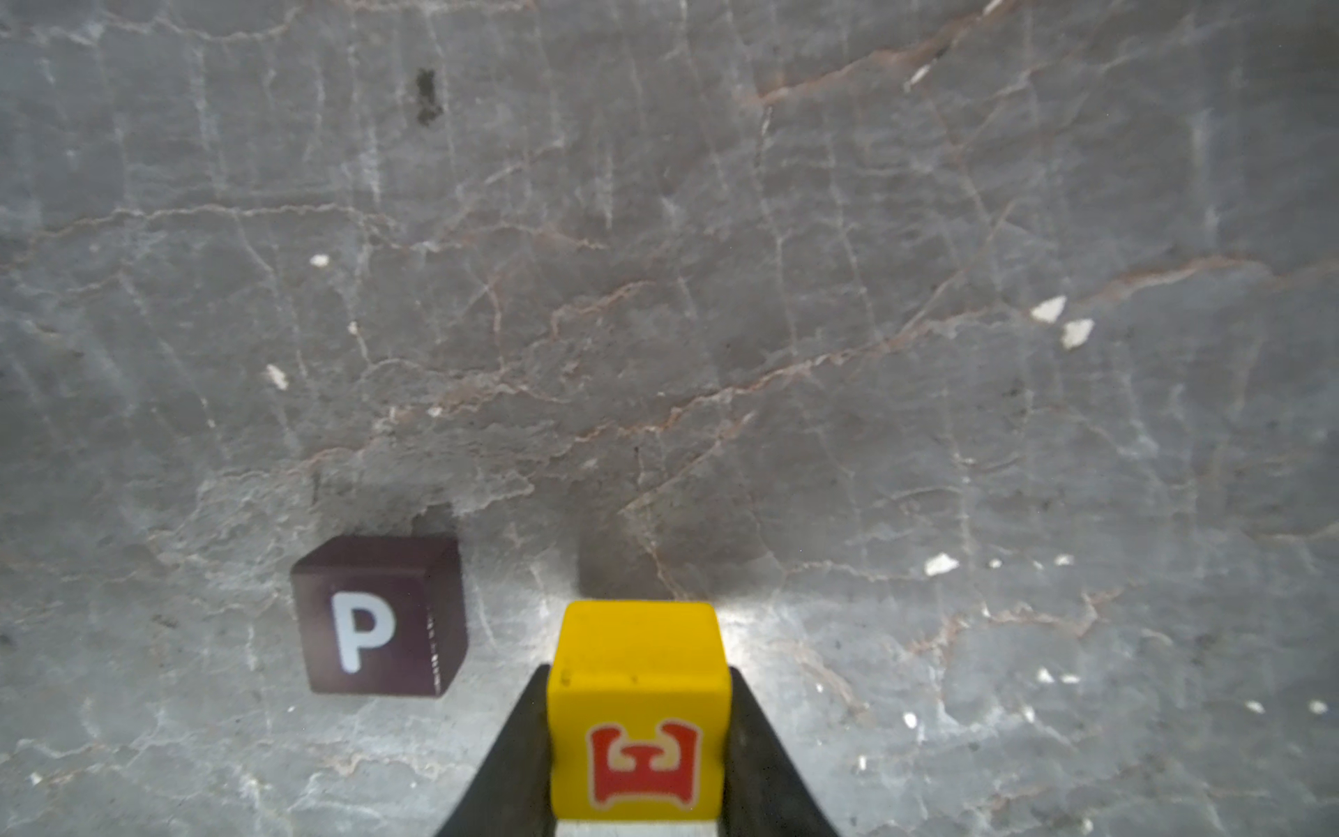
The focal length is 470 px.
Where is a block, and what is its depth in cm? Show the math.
Pixel: (639, 678)
Opposite edges: (548, 711), (729, 711)
Apparent size = 729 - 548 = 181 px
Actual size ≈ 2.9 cm
Distance from the camera = focal length · actual size / apparent size = 470 · 2.9 / 181 = 7.5 cm
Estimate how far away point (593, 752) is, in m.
0.08
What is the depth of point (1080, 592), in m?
0.10
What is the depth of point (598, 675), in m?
0.07
